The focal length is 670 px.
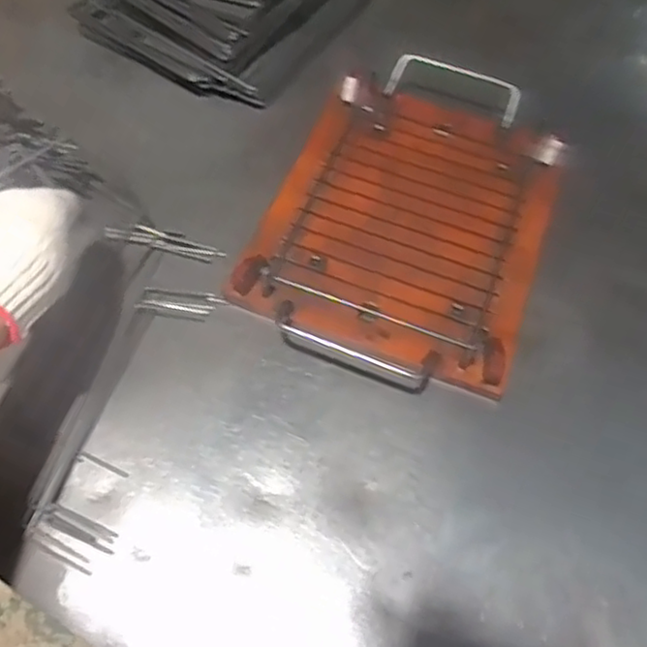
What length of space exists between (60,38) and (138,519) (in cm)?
52.7

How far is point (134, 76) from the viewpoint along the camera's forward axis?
2.350 feet

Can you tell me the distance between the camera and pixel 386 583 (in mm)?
474

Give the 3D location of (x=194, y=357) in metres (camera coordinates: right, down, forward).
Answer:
(-0.106, 0.028, 0.550)

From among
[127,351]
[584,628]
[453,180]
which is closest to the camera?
[584,628]

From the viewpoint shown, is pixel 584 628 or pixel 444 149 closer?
pixel 584 628

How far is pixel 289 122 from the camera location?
692 mm

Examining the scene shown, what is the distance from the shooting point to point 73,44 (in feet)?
2.37

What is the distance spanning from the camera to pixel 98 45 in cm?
73.4

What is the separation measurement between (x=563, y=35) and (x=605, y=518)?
0.59 m

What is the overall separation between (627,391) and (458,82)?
35.5 cm

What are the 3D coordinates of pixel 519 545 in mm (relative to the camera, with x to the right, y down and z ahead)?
(143, 163, 492)

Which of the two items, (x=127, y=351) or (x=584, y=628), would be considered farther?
(x=127, y=351)

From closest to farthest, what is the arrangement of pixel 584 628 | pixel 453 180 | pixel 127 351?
pixel 584 628
pixel 127 351
pixel 453 180

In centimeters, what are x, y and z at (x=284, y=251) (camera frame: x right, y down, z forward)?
(-3.5, -6.4, 59.8)

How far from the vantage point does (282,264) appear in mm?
586

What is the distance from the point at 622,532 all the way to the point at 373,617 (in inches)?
7.76

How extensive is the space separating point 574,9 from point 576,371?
491mm

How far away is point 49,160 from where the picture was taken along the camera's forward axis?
1.949 ft

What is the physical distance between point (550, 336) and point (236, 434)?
285 mm

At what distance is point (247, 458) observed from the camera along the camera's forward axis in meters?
0.52

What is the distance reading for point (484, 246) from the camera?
0.62m

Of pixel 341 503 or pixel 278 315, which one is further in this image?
pixel 278 315
